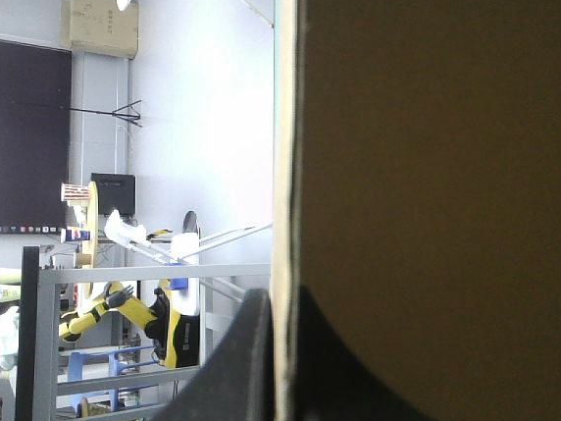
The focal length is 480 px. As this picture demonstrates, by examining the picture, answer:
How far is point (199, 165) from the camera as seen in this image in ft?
11.102

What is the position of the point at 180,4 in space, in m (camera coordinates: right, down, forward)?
(-0.801, -1.661, 3.868)

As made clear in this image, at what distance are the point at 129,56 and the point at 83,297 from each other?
292.9cm

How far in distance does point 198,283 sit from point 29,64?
3.853 meters

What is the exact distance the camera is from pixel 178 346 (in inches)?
123.18

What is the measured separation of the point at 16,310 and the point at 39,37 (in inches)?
147.51

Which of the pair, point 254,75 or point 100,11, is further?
point 100,11

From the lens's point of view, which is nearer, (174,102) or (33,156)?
(174,102)

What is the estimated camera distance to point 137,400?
4.325 metres

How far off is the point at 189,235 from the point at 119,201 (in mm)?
2877

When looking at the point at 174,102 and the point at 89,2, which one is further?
the point at 89,2

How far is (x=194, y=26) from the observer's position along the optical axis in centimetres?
356.8

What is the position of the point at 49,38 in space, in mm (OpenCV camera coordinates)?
(-2367, -1764, 4932)

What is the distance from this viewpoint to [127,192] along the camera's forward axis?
4.946 m

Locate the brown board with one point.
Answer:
(433, 181)

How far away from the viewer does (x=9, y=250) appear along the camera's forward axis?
4.748m

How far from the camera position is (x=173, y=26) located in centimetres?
403.8

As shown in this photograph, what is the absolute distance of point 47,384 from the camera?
1.489 metres
